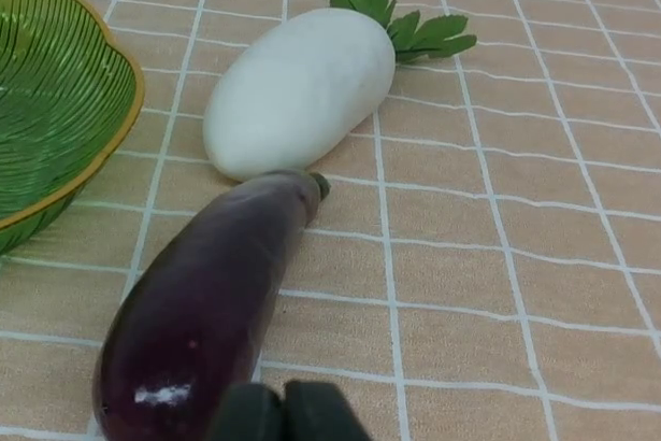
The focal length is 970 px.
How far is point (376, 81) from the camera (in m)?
0.444
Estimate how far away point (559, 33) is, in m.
0.587
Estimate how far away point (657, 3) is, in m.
0.645
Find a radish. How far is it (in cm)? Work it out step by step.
Pixel: (303, 84)
Edges: (288, 21), (361, 121)
Size in pixels = √((361 - 288)² + (121 - 21)²) = 124 px
Physical size ≈ 5.6 cm
Distance = focal length × physical size / size in pixels = 970 × 5.6 / 124 = 43.8 cm
